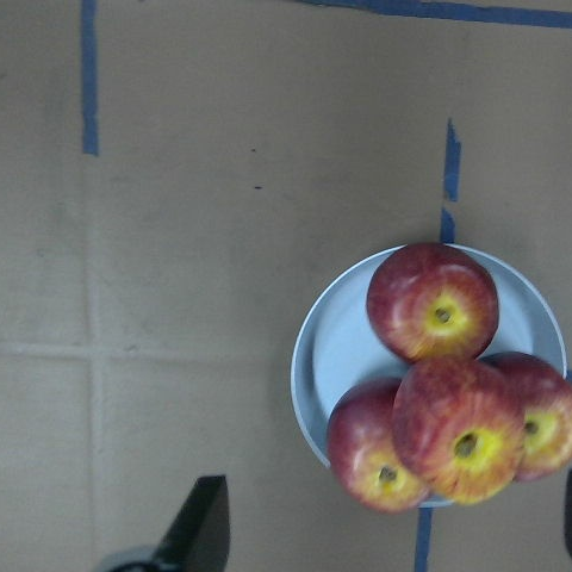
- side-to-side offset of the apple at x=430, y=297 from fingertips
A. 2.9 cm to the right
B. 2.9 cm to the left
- A
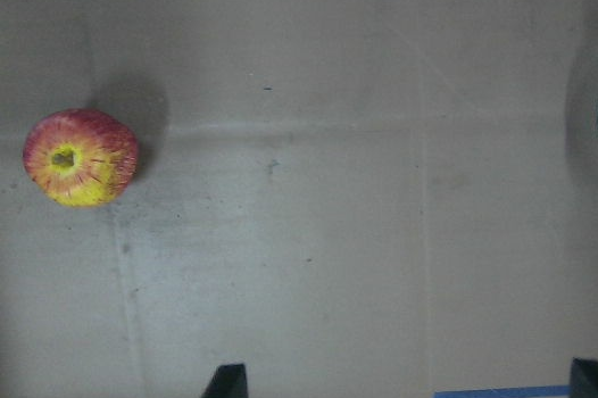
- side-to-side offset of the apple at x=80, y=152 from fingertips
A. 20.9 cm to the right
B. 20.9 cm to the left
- B
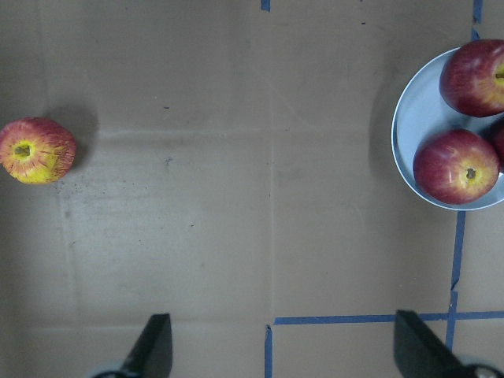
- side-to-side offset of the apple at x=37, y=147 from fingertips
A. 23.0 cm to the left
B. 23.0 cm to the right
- A
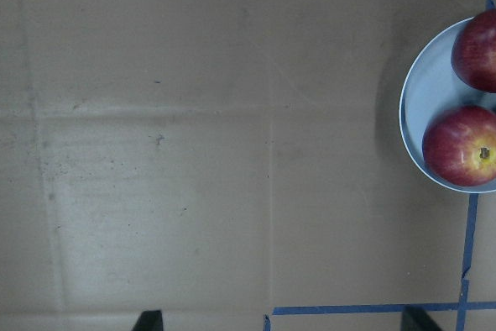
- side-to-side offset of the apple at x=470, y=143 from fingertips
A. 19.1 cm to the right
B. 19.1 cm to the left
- A
